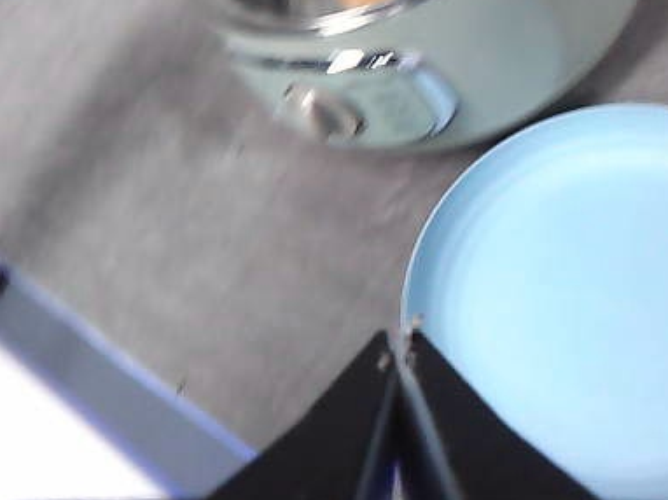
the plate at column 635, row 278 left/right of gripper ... right
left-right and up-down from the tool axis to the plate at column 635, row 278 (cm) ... right by 11; down by 10
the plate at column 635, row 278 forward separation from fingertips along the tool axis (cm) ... 22
